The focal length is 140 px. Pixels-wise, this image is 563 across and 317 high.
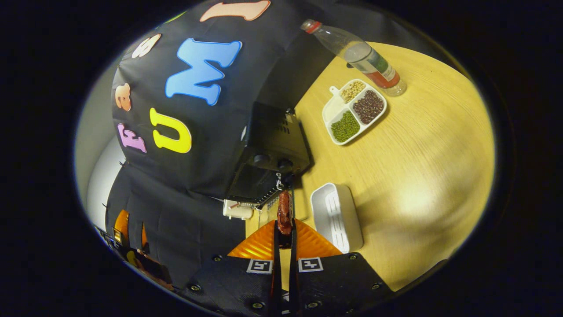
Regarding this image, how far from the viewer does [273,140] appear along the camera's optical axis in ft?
1.09

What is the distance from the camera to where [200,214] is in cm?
109.4

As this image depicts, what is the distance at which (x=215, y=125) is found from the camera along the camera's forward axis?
0.60m

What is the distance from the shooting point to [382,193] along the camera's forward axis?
175 mm

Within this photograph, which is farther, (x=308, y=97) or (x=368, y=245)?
(x=308, y=97)

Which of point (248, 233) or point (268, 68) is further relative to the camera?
point (248, 233)

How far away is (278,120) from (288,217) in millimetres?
358

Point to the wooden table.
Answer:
(418, 167)

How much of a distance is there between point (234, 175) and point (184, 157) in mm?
625

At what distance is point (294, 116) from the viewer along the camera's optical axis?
0.49 meters

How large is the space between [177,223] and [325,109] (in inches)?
65.26

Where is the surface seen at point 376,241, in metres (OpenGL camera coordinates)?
(0.148, -0.143, -0.149)

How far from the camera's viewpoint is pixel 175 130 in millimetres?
579

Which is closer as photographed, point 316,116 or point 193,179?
point 316,116

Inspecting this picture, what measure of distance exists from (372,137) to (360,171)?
0.07m

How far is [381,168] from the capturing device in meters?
0.19

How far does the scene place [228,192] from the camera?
0.47 meters

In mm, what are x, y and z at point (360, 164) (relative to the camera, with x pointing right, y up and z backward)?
(143, -7, -231)
